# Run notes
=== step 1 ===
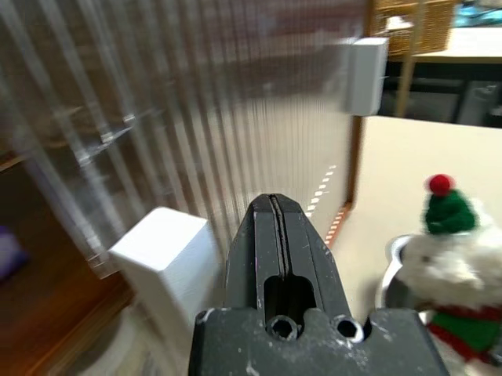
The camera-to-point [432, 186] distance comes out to 0.22 metres.
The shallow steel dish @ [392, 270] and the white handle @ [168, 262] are 0.24 metres apart.
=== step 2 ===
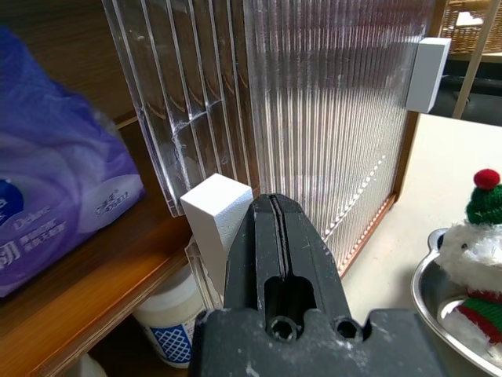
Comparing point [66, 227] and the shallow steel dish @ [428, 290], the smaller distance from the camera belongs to point [66, 227].
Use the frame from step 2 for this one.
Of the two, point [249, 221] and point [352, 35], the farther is point [352, 35].
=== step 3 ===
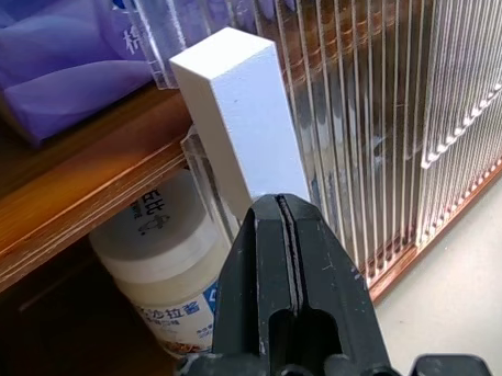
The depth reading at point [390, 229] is 0.27 metres.
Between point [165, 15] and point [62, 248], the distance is 0.08 metres.
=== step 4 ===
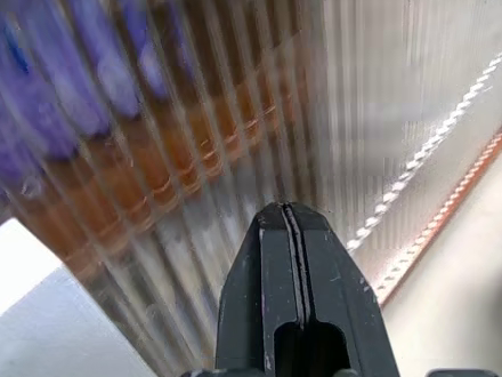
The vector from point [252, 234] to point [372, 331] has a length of 0.03 metres.
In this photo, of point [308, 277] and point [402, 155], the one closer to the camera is point [308, 277].
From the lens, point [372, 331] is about 0.07 metres away.
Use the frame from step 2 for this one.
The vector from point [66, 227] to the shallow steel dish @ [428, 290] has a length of 0.28 metres.
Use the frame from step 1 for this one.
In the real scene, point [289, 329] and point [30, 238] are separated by 0.12 metres, point to point.
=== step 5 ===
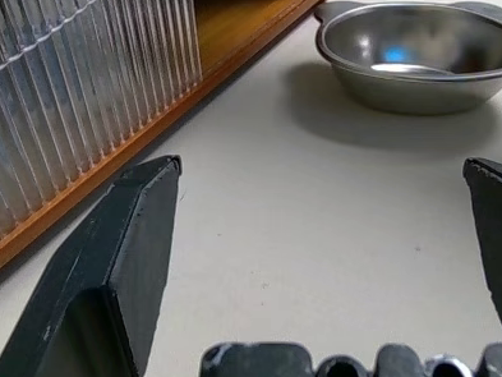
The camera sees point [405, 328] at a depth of 0.21 metres.
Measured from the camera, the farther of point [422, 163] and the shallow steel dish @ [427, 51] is the shallow steel dish @ [427, 51].
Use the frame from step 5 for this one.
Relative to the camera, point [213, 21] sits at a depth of 0.42 metres.
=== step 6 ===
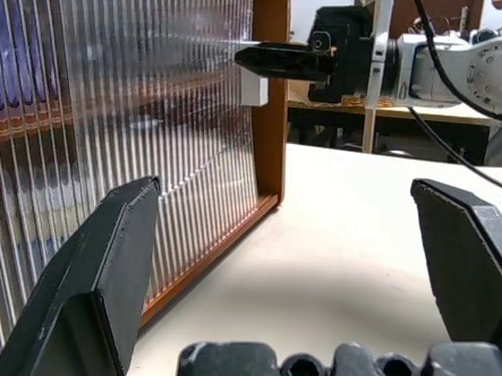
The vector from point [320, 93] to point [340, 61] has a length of 0.03 metres.
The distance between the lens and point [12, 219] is 0.21 metres.
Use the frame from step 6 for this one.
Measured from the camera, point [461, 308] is 0.08 metres away.
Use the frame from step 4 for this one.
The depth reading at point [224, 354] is 0.07 metres.
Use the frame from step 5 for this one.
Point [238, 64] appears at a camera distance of 0.37 metres.
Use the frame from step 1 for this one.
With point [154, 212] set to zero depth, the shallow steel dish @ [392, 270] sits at 0.16 metres.
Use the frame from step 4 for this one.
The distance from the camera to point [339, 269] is 0.08 metres.
